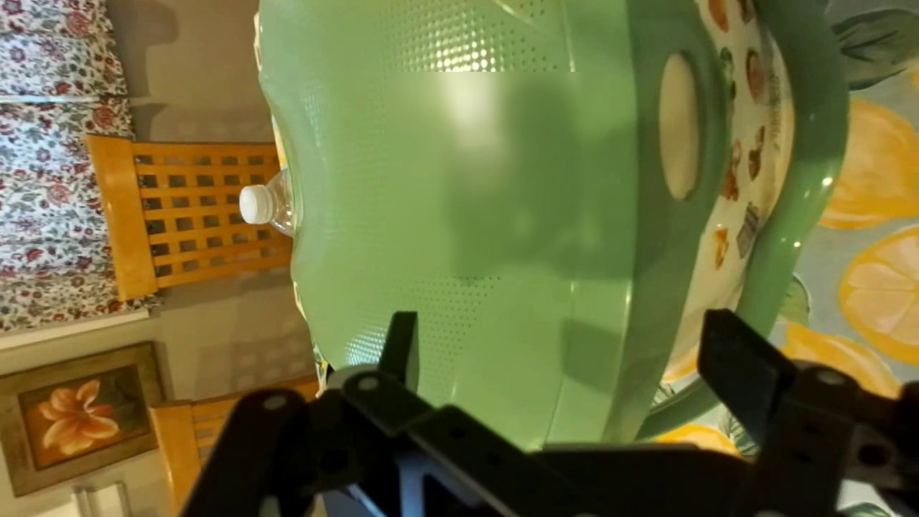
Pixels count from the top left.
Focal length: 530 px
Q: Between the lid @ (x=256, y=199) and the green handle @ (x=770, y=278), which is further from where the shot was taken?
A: lid
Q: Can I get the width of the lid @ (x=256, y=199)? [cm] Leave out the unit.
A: 2.6
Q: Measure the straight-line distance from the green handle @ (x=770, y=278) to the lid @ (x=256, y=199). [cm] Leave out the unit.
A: 33.0
